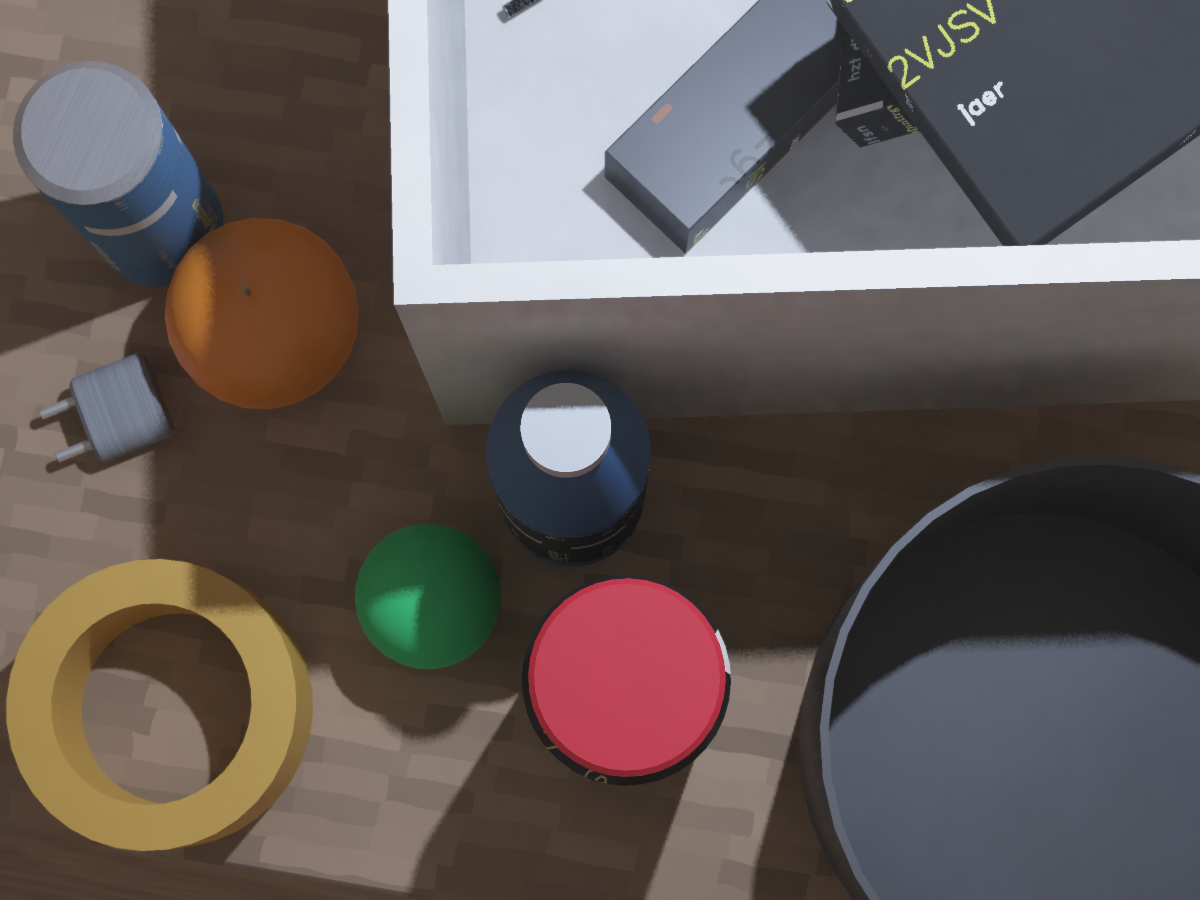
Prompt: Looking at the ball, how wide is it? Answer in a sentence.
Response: I'd put it at 56 mm.

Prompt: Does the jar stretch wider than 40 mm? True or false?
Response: true

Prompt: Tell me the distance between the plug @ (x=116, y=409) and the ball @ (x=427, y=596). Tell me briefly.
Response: About 156 mm, straight-line.

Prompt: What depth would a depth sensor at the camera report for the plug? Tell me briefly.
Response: Approximately 858 mm.

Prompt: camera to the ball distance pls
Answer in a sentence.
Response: It's roughly 808 mm from the lens.

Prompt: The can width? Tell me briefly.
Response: Best guess: 53 mm.

